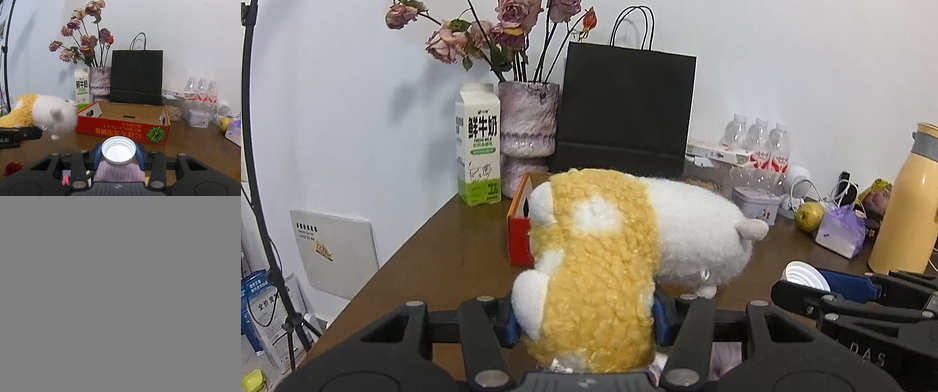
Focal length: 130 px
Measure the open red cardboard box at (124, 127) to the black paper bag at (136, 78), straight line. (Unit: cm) approximately 28.3 cm
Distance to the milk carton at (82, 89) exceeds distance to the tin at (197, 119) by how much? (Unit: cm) approximately 14.9 cm
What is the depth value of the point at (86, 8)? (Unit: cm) approximately 41.5 cm
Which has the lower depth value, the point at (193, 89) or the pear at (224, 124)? the pear at (224, 124)
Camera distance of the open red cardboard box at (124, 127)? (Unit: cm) approximately 40.5 cm
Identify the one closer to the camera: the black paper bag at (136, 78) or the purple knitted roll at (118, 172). the purple knitted roll
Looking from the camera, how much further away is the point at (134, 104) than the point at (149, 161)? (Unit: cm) approximately 52.7 cm
